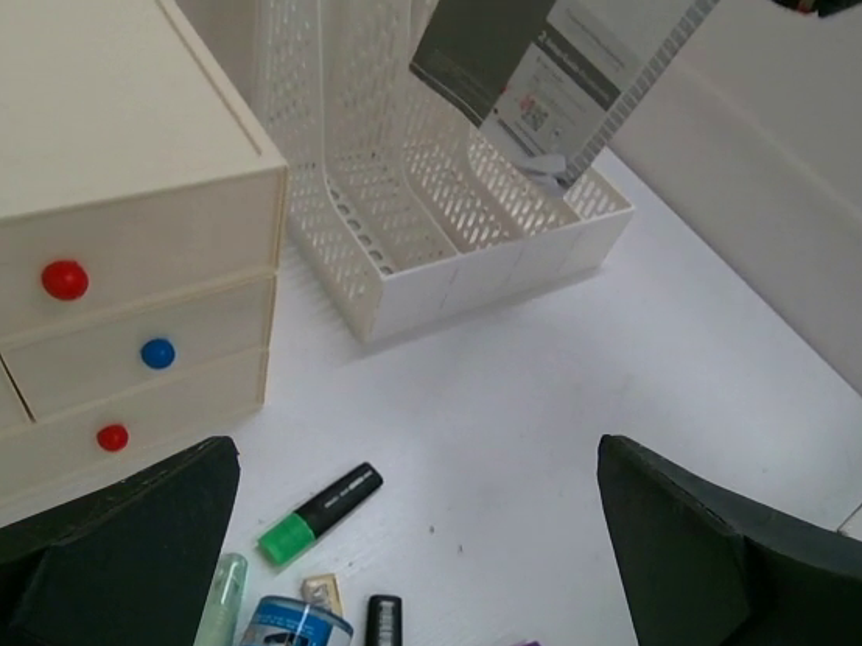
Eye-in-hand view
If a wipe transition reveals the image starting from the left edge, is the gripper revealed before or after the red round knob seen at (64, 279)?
after
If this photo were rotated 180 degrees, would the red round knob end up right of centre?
yes
